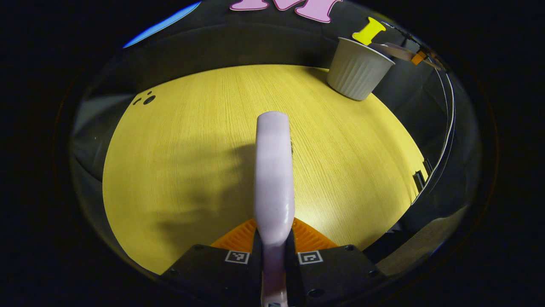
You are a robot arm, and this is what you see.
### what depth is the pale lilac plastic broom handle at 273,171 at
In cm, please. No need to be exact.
11 centimetres, roughly.

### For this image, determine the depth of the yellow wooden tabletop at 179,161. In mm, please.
It's about 190 millimetres away.

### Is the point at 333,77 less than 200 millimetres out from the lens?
No

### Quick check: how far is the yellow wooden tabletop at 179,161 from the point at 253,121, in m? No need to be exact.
Close to 0.15 metres.

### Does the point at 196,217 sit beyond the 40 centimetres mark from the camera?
No

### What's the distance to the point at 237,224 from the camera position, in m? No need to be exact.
Estimated at 0.16 metres.

